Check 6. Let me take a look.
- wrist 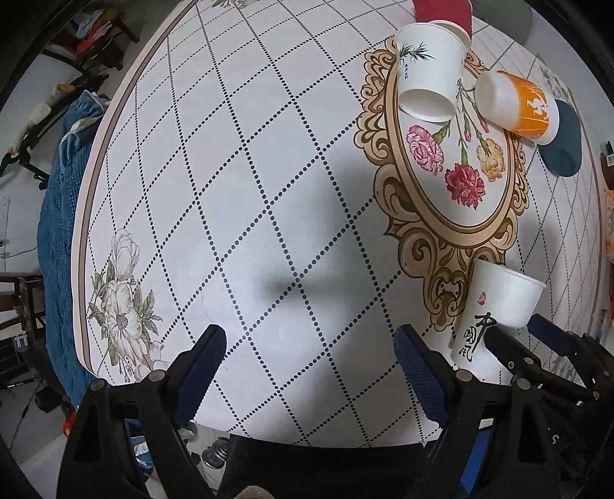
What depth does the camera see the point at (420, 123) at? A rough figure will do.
Approx. 178 millimeters.
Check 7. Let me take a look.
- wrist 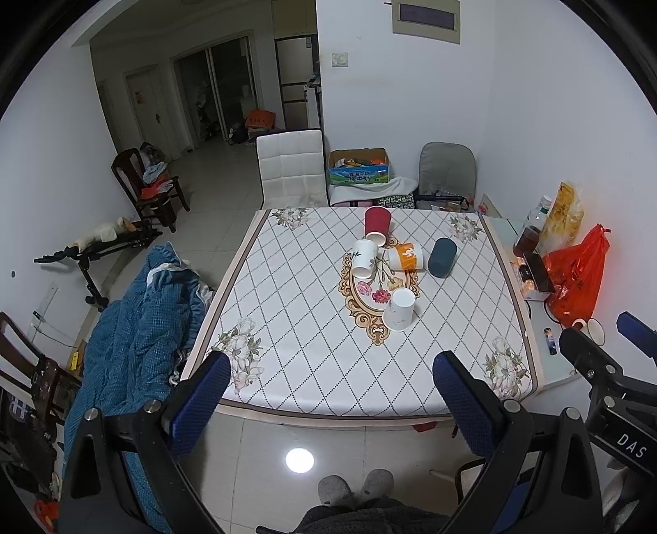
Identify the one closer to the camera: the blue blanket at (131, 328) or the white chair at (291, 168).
The blue blanket.
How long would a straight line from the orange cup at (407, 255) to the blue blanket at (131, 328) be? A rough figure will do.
Approx. 1216 millimeters.
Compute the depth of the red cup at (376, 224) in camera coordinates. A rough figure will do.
Approx. 731 millimeters.
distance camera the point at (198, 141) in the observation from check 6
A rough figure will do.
Approx. 186 millimeters.
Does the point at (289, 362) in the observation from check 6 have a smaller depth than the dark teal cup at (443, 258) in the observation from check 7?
Yep.
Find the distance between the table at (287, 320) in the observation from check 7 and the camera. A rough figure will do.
Approx. 603 millimeters.
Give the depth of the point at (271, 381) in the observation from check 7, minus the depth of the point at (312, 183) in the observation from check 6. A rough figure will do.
317 millimeters.
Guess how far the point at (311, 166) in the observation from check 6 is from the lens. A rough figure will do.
Approx. 184 millimeters.
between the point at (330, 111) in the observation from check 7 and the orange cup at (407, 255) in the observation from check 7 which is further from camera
The point at (330, 111) in the observation from check 7.
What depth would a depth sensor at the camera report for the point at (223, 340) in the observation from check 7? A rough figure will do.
Approx. 571 millimeters.
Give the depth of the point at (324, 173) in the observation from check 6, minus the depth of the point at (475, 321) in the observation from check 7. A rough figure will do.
-382 millimeters.
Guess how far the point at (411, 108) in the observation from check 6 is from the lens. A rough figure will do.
Approx. 166 millimeters.
